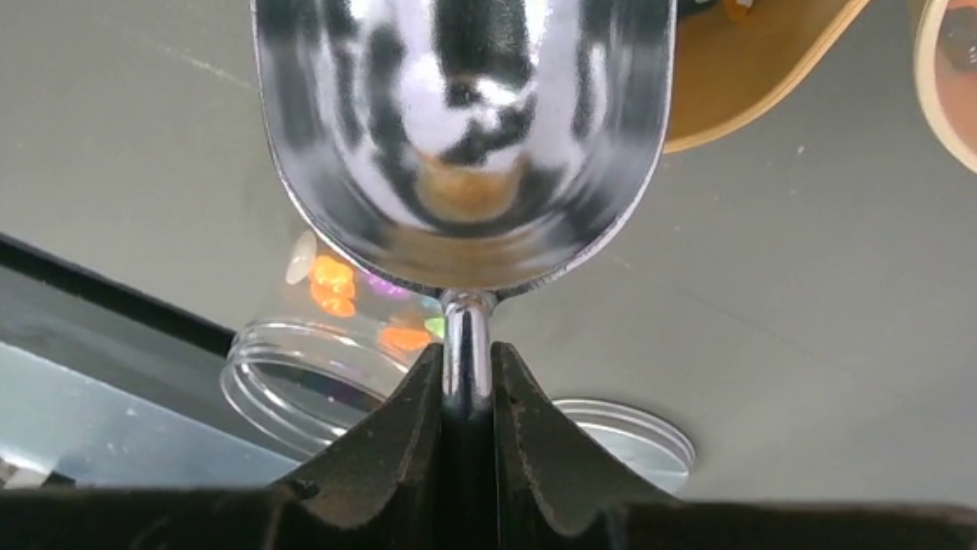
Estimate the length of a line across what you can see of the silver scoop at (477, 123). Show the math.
Physical size ≈ 6.5 cm
Edge pixels: (266, 123), (664, 123)
Size in the image = 664 - 266 = 398 px
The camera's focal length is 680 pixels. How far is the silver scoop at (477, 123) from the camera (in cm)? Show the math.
Distance from the camera = focal length · physical size / size in the image = 680 · 6.5 / 398 = 11.1 cm
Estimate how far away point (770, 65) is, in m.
0.119
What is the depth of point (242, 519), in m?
0.032
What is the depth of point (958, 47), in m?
0.122
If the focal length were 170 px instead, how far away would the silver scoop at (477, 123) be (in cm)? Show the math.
Distance from the camera = focal length · physical size / size in the image = 170 · 6.5 / 398 = 2.8 cm
